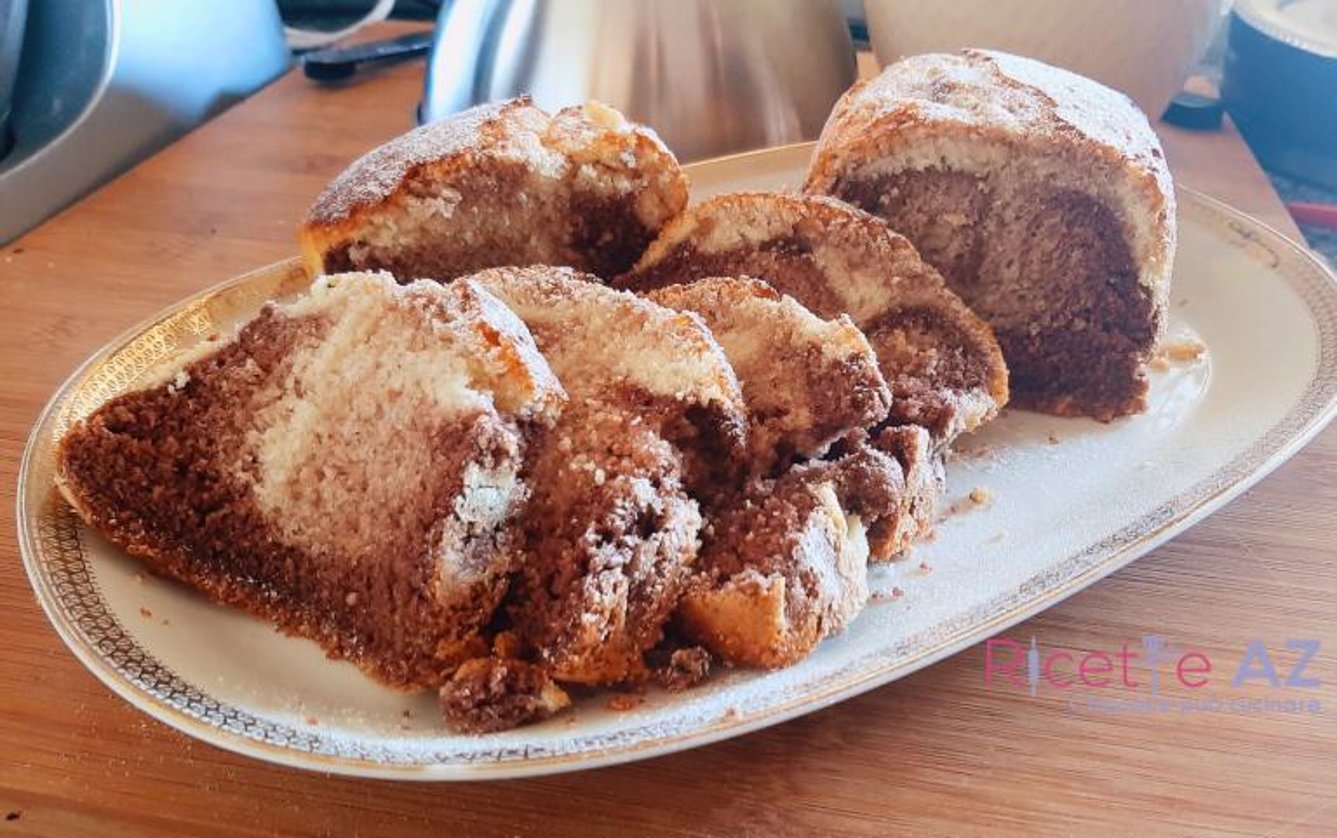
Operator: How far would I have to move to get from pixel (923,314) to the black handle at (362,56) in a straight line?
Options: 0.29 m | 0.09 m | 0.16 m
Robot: 0.29 m
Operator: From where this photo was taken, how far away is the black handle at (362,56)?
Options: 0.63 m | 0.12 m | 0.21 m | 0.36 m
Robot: 0.63 m
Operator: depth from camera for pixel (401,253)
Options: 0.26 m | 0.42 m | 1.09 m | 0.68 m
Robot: 0.42 m
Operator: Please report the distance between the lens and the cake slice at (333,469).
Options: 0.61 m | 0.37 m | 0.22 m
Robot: 0.37 m
